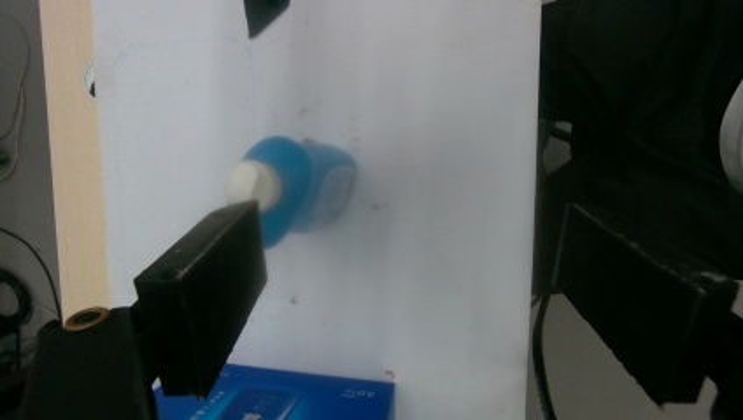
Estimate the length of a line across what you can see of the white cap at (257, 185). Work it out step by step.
True size: about 2.9 cm
Endpoints: (231, 178), (280, 192)
Apparent size = sqrt((280 - 231)^2 + (192 - 178)^2) = 51 px
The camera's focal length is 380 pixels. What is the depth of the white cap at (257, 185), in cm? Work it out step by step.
Distance = focal length * true size / apparent size = 380 * 2.9 / 51 = 21.6 cm
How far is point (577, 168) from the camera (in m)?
0.516
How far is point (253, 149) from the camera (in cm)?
25.5
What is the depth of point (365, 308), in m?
0.423
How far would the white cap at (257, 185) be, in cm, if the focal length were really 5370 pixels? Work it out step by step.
Distance = focal length * true size / apparent size = 5370 * 2.9 / 51 = 305.4 cm
